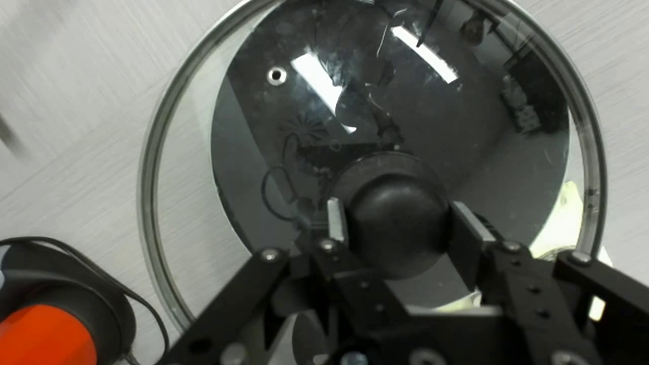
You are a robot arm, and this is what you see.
**Question:** Camera-to-pixel <614, 104> range, in centimetres? Format: JSON
**Answer:** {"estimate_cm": 33.5}

**Question:** Please give distance of the lid at pixel <440, 117> from pixel <300, 296>. I need it in centimetres. Format: JSON
**Answer:** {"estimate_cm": 13.9}

**Question:** Given 37 centimetres, is pixel <559, 134> nearer the camera than that? Format: JSON
**Answer:** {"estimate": true}

**Question:** Check the photo: how much farther is pixel <17, 120> than the lid at pixel <440, 117>, in centimetres? Format: JSON
**Answer:** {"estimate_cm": 17.9}

